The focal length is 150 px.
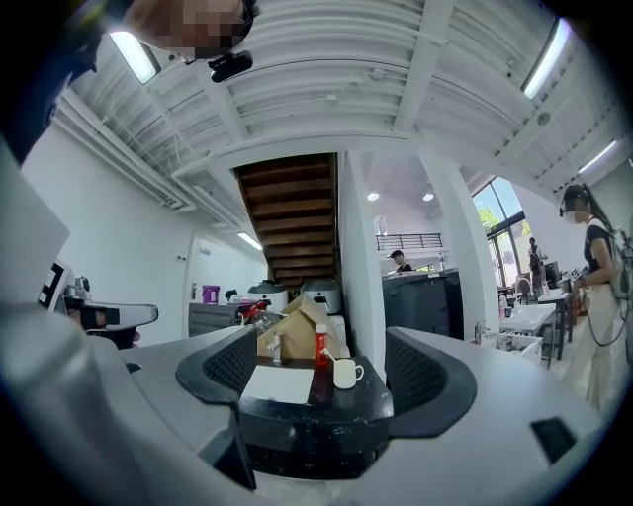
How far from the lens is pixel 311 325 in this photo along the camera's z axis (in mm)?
772

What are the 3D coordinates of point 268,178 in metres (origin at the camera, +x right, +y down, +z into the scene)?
(-0.619, -0.969, 1.752)

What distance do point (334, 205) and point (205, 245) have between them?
2586 mm

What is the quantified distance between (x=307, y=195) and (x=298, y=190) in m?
0.161

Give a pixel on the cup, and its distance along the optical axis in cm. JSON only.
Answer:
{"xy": [345, 373], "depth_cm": 46.4}

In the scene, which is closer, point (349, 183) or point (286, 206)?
point (349, 183)

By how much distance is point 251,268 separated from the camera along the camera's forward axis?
13.914 feet

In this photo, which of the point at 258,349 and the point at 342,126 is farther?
the point at 342,126

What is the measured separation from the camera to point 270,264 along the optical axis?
2.759 m

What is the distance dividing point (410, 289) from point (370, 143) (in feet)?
4.678

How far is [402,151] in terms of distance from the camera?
1.325 meters

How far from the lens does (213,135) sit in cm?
120.4

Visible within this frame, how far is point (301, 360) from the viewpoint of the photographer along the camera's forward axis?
0.736 m

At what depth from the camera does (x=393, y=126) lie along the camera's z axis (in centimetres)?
121.4

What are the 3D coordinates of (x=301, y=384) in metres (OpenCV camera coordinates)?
(-0.063, 0.533, 0.489)

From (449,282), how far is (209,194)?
9.945ft

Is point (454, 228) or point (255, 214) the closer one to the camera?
point (454, 228)

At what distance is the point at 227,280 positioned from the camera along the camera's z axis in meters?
3.198
